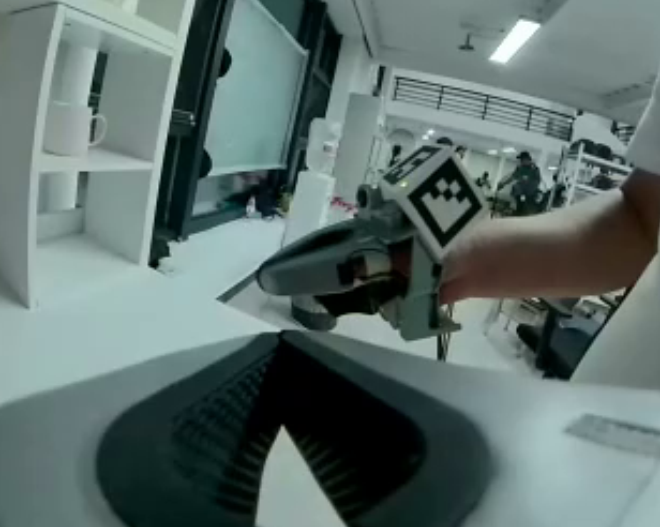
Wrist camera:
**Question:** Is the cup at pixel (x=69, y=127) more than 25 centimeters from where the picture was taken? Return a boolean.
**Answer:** true

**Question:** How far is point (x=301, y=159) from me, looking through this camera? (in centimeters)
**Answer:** 347.9 centimeters

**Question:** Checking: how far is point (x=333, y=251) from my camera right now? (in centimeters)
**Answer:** 27.1 centimeters

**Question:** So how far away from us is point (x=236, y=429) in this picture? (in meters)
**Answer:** 0.091 meters

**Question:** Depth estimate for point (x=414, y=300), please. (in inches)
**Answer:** 11.3 inches

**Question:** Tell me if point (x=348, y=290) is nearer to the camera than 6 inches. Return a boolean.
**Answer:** false

